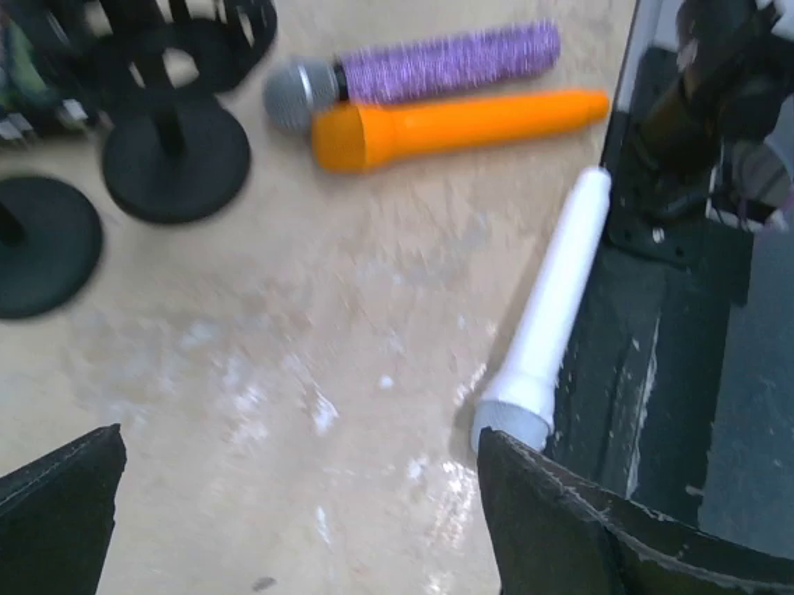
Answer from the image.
Lateral offset, tool tip to the white microphone seen at (513, 408) (mm)? Return JSON. Positive means right.
Answer:
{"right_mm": 118}
I need to center on the round-base stand seen at (11, 280). Shift left or right? Return JSON.
Answer:
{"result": "left"}
how far is the orange microphone seen at (365, 136) in front of gripper along the direction its pointing
Answer in mm. Return JSON.
Answer:
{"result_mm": 299}
